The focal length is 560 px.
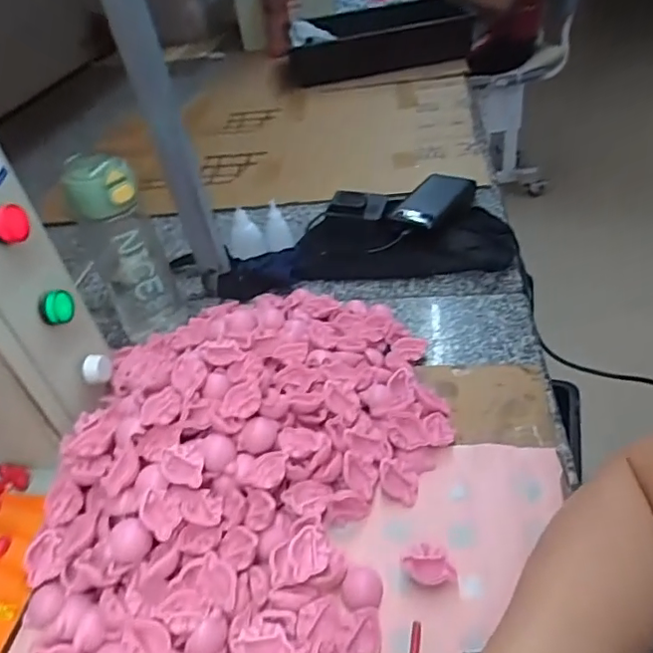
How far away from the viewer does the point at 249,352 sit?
18.34 inches

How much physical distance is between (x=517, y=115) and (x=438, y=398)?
1407 millimetres

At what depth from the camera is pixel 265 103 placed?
3.570 ft

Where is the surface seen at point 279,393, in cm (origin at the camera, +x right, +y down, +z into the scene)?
(-4.0, 5.7, 47.8)

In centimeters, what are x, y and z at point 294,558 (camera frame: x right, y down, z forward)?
(-2.2, 15.9, 38.4)

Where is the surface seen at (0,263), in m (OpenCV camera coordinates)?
(-0.238, -0.046, 0.411)

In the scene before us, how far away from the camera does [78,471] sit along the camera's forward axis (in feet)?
1.35

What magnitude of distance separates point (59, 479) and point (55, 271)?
0.544 ft

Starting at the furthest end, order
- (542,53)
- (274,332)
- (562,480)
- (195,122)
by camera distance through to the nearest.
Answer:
(542,53), (195,122), (274,332), (562,480)

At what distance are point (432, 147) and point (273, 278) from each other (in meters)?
0.39

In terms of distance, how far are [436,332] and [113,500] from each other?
1.115ft

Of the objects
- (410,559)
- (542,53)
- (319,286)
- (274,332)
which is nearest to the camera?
(410,559)

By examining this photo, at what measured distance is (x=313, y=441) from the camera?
1.435 ft

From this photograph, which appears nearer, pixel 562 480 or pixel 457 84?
pixel 562 480

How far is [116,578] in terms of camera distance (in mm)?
374

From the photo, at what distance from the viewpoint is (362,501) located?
42.2 cm

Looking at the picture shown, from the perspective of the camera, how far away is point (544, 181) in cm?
181.6

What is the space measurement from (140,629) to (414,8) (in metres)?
1.09

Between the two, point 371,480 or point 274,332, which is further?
point 274,332

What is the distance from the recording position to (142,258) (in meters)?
0.57

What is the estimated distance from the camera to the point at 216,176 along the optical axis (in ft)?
3.13

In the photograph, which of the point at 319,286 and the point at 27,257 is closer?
the point at 27,257

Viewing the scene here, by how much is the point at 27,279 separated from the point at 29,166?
3.634 ft
